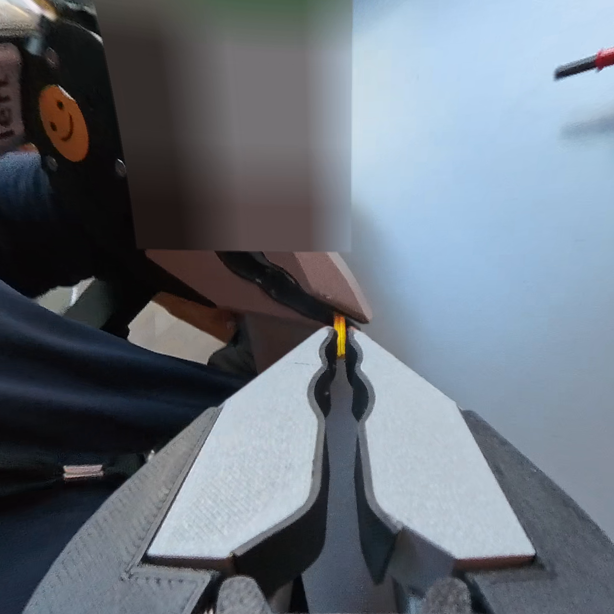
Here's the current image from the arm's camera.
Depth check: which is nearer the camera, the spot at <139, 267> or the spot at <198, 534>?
spot at <198, 534>
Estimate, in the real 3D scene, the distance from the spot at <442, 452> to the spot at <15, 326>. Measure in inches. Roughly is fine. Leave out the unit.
10
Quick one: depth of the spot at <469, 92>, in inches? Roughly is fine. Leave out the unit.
9
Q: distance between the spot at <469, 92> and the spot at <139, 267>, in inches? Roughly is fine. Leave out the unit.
7
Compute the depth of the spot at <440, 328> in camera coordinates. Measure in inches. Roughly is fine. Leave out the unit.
7
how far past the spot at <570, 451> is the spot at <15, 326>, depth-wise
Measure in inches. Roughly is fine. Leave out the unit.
5
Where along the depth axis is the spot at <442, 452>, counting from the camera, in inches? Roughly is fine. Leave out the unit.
3
